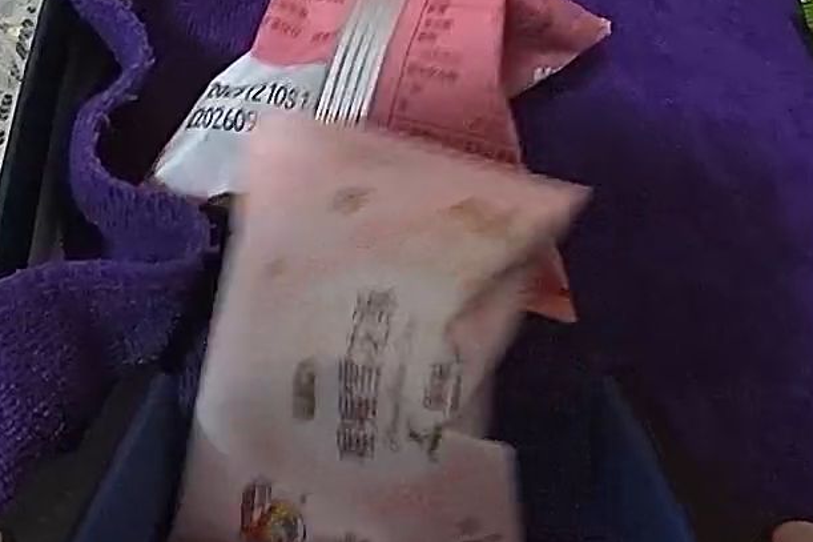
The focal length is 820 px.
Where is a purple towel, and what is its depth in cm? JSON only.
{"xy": [735, 235], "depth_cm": 19.6}
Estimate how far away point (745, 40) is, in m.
0.24
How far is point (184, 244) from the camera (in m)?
0.12
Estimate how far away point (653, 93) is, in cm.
21.4
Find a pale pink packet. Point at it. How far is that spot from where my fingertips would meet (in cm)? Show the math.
Where the fingertips would meet: at (385, 383), depth ~ 13.1 cm
Pale pink packet: at (350, 481), depth ~ 11.2 cm
Forward = object depth - fingertip depth = 11.2 - 13.1 = -1.9 cm
Right of the fingertips ~ -0.5 cm
Down from the fingertips ~ 1.0 cm
Distance = sqrt(forward**2 + right**2 + down**2) = sqrt((-1.9)**2 + (-0.5)**2 + 1.0**2) = 2.2 cm
